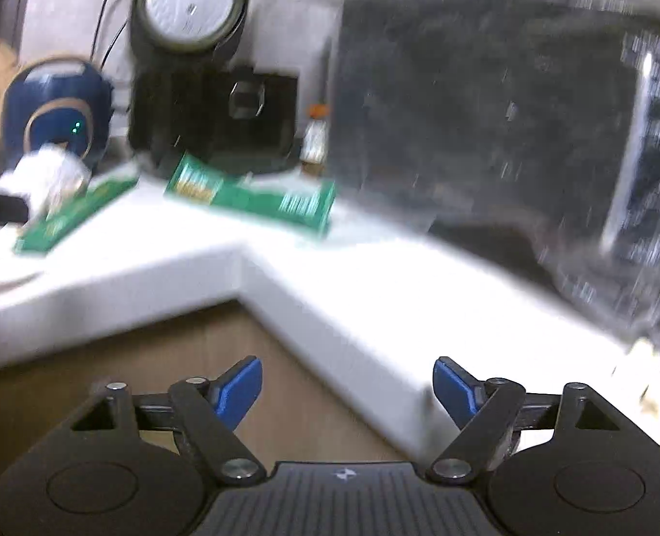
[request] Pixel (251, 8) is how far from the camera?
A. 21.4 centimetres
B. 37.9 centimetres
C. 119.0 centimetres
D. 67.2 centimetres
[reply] D
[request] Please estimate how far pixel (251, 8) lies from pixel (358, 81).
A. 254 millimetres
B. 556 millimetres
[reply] B
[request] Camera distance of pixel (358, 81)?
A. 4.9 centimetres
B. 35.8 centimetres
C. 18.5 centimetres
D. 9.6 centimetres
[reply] B
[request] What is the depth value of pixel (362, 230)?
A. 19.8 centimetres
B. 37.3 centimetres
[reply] B
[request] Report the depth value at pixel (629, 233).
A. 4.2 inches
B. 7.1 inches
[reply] B
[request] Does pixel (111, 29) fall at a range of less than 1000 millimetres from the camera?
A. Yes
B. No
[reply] A
